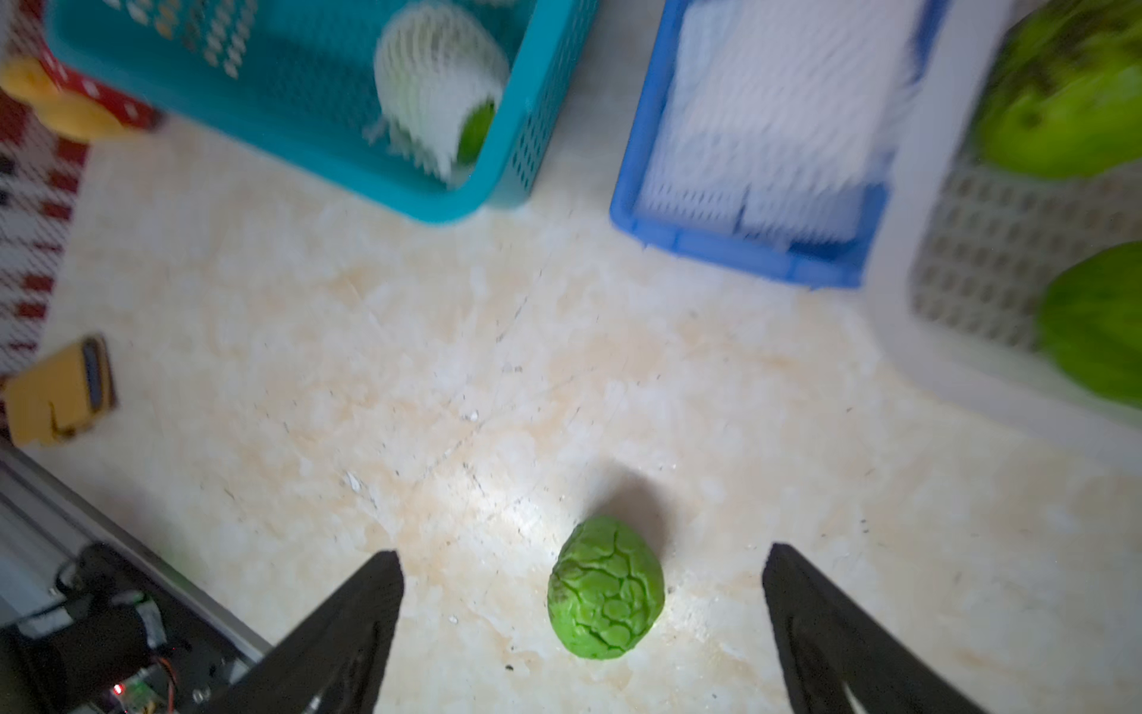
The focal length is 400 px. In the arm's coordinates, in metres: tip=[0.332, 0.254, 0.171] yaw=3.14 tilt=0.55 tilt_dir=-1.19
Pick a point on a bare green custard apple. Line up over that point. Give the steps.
Bare green custard apple: pixel (604, 583)
Spot straight below the gripper: (635, 445)
Gap right in the image ≈ -0.011 m
Gap up in the image ≈ -0.059 m
Image right, in the arm's axes = (cos(yaw), sin(yaw)) = (cos(3.14), sin(3.14)) = (-1.000, 0.002)
Image up, in the arm's axes = (-sin(yaw), cos(yaw)) = (-0.002, -1.000)
Move = gap right * image right + gap up * image up = -0.011 * (-1.000, 0.002) + (-0.059) * (-0.002, -1.000) = (0.011, 0.059) m
Goal = tip + move = (0.332, 0.254) + (0.011, 0.059) = (0.343, 0.313) m
Distance to move = sqrt(0.011^2 + 0.059^2) = 0.060 m
Already lined up (within 0.02 m)? 0.060 >= 0.02, so no
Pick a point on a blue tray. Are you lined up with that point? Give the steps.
Blue tray: pixel (815, 263)
Spot straight below the gripper: (635, 445)
Gap right in the image ≈ 0.090 m
Gap up in the image ≈ 0.094 m
Image right, in the arm's axes = (cos(yaw), sin(yaw)) = (cos(3.14), sin(3.14)) = (-1.000, 0.002)
Image up, in the arm's axes = (-sin(yaw), cos(yaw)) = (-0.002, -1.000)
Move = gap right * image right + gap up * image up = 0.090 * (-1.000, 0.002) + 0.094 * (-0.002, -1.000) = (-0.090, -0.094) m
Goal = tip + move = (0.332, 0.254) + (-0.090, -0.094) = (0.242, 0.160) m
Distance to move = sqrt((-0.090)^2 + (-0.094)^2) = 0.130 m
Lined up (within 0.02 m)? 0.130 >= 0.02, so no
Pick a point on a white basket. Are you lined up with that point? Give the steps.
White basket: pixel (981, 231)
Spot straight below the gripper: (635, 445)
Gap right in the image ≈ 0.187 m
Gap up in the image ≈ 0.117 m
Image right, in the arm's axes = (cos(yaw), sin(yaw)) = (cos(3.14), sin(3.14)) = (-1.000, 0.002)
Image up, in the arm's axes = (-sin(yaw), cos(yaw)) = (-0.002, -1.000)
Move = gap right * image right + gap up * image up = 0.187 * (-1.000, 0.002) + 0.117 * (-0.002, -1.000) = (-0.187, -0.117) m
Goal = tip + move = (0.332, 0.254) + (-0.187, -0.117) = (0.145, 0.137) m
Distance to move = sqrt((-0.187)^2 + (-0.117)^2) = 0.221 m
Lined up (within 0.02 m)? 0.221 >= 0.02, so no
